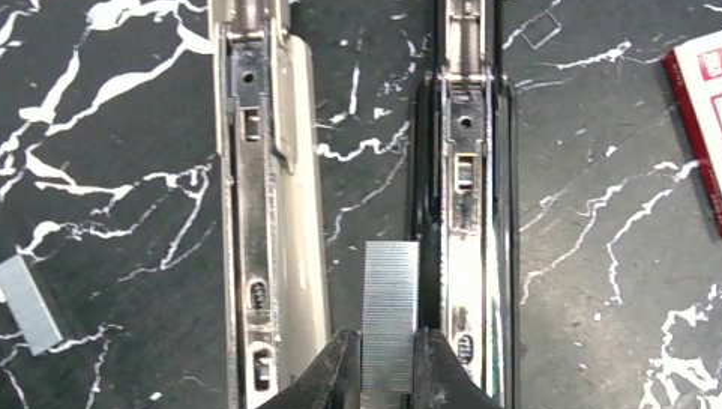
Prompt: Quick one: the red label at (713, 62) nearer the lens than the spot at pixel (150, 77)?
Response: yep

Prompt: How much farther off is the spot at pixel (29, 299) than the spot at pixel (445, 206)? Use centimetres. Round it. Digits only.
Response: 4

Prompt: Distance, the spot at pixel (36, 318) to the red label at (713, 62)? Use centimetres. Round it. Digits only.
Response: 25

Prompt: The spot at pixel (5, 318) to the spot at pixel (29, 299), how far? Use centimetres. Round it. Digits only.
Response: 2

